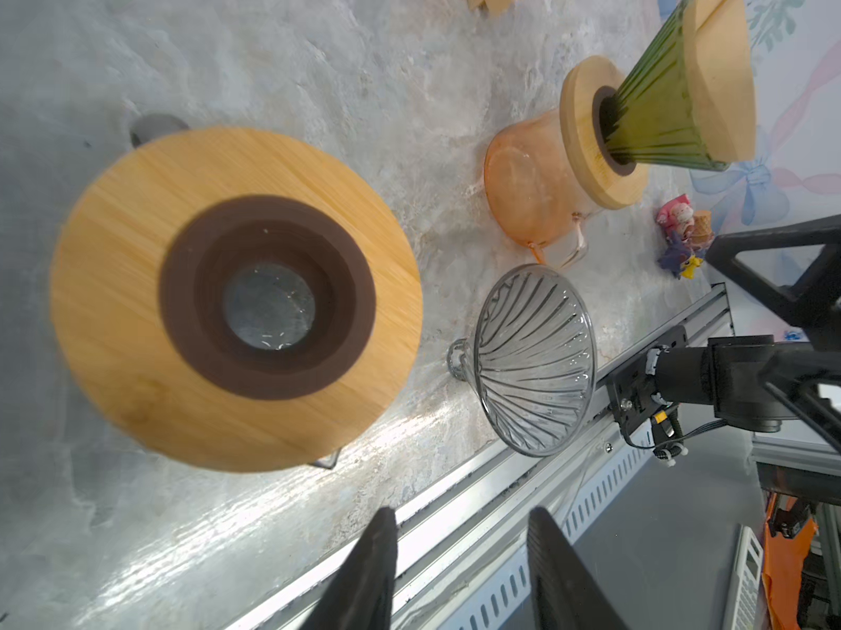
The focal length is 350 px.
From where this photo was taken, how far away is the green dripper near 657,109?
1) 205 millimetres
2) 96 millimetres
1) 205 millimetres
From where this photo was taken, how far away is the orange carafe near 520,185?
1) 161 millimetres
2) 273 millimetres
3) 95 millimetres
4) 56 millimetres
2) 273 millimetres
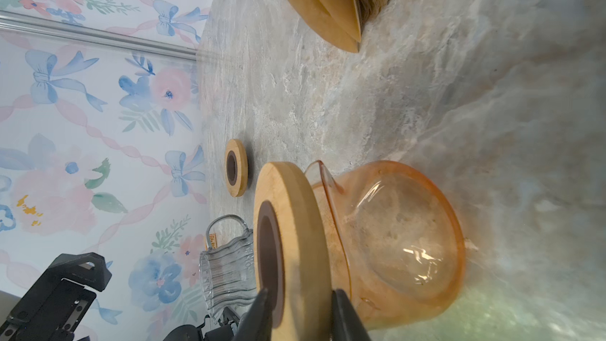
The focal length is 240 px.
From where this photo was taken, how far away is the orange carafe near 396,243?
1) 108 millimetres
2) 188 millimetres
2) 188 millimetres
